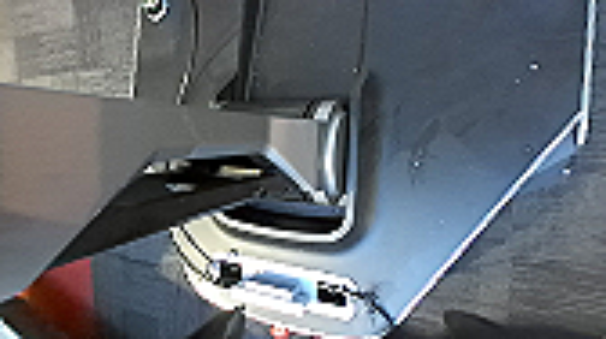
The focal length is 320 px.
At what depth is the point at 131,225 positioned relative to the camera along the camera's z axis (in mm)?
169

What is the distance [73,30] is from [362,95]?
1078 mm

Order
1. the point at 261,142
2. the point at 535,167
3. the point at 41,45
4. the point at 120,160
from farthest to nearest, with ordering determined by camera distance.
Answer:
the point at 41,45
the point at 535,167
the point at 261,142
the point at 120,160

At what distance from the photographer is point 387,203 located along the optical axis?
1.297 feet

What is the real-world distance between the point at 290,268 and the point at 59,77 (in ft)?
3.699

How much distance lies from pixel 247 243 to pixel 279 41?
31.6 centimetres

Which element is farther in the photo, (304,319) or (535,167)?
(304,319)

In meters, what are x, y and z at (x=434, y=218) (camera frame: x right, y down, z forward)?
(0.166, 0.055, 0.374)

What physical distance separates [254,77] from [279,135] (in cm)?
26.2

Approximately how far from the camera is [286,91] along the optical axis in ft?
1.569

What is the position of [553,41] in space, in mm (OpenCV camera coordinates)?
(271, -137, 328)

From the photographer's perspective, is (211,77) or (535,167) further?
(211,77)

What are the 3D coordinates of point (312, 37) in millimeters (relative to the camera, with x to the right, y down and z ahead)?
(26, -201, 472)

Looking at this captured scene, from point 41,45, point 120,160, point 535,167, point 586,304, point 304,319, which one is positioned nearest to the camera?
point 120,160

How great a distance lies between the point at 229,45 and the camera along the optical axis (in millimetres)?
495

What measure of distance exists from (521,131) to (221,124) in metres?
0.321

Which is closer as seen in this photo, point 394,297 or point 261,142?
point 261,142

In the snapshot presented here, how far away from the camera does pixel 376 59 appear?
403mm

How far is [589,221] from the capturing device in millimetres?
547

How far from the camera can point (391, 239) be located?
0.394 meters

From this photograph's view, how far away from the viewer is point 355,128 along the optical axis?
1.231ft

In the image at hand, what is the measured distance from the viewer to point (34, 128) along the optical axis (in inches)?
4.65

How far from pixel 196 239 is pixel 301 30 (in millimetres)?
370
